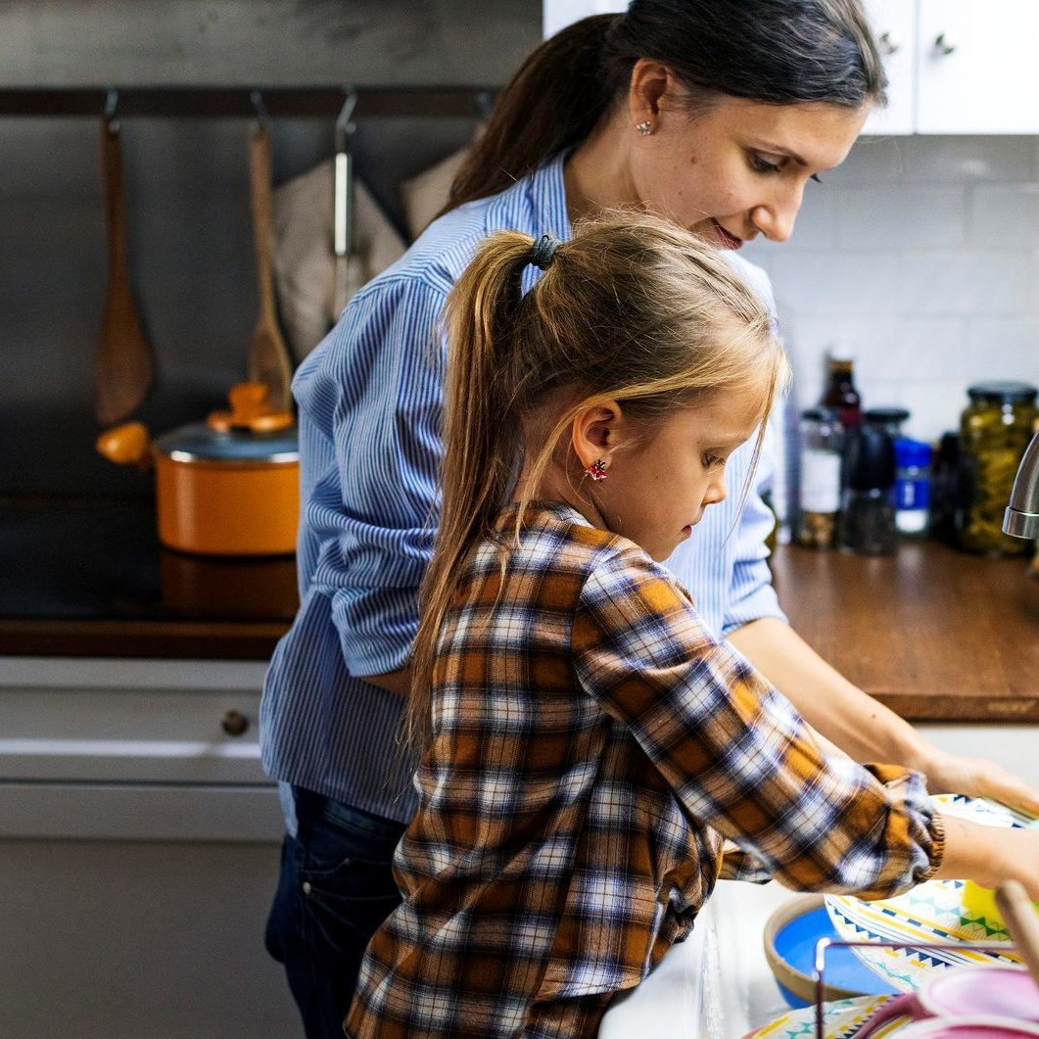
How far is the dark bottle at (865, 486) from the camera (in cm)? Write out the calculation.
Endpoints: (869, 419), (869, 556)
Physical size ≈ 20.0 cm
Apparent size = 556 - 419 = 137 px
Focal length ≈ 1610 px
Distance = focal length × physical size / apparent size = 1610 × 20.0 / 137 = 235.0 cm
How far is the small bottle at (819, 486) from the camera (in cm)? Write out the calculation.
Endpoints: (821, 407), (819, 548)
Physical size ≈ 21.0 cm
Apparent size = √((821 - 819)² + (548 - 407)²) = 141 px
Distance = focal length × physical size / apparent size = 1610 × 21.0 / 141 = 239.8 cm
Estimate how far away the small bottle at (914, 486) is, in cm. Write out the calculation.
Endpoints: (912, 437), (910, 538)
Physical size ≈ 15.2 cm
Apparent size = √((912 - 910)² + (538 - 437)²) = 101 px
Distance = focal length × physical size / apparent size = 1610 × 15.2 / 101 = 242.3 cm
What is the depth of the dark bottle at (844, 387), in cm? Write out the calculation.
Endpoints: (839, 355), (845, 431)
Physical size ≈ 11.2 cm
Apparent size = √((845 - 839)² + (431 - 355)²) = 76 px
Distance = focal length × physical size / apparent size = 1610 × 11.2 / 76 = 237.3 cm
